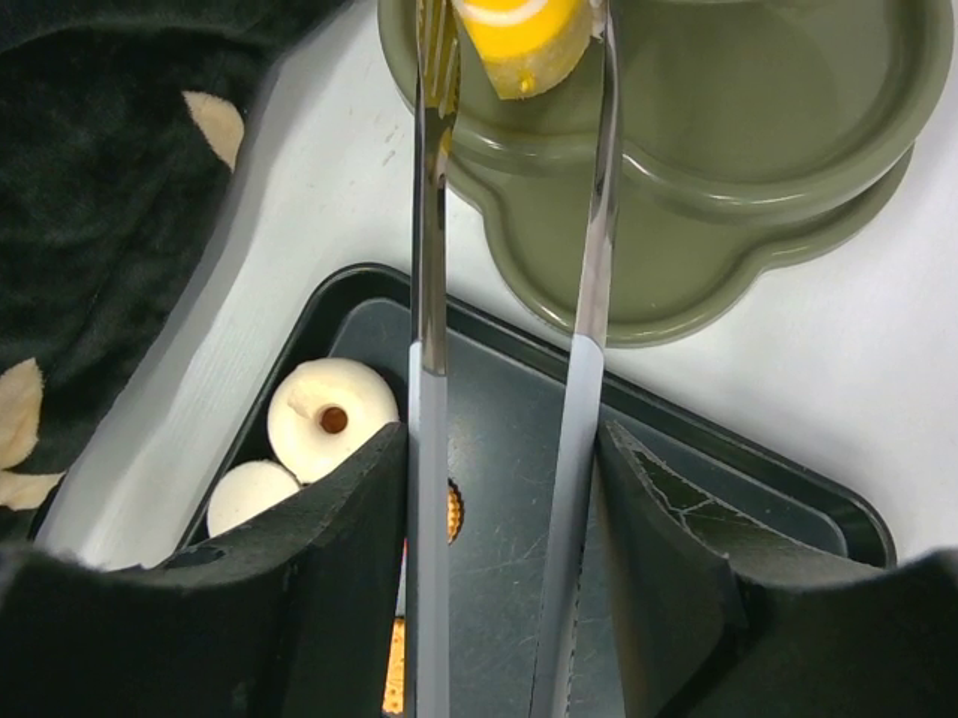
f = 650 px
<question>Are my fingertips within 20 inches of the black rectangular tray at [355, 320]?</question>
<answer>Yes.</answer>
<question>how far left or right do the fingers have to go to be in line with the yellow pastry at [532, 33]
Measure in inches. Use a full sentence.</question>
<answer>The lateral shift required before the jaws line up with the yellow pastry at [532, 33] is 0.3 inches to the right.</answer>
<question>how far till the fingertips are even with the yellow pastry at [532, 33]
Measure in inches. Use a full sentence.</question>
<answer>Along the tool axis, the yellow pastry at [532, 33] sits beyond the tool tip by 4.4 inches.</answer>
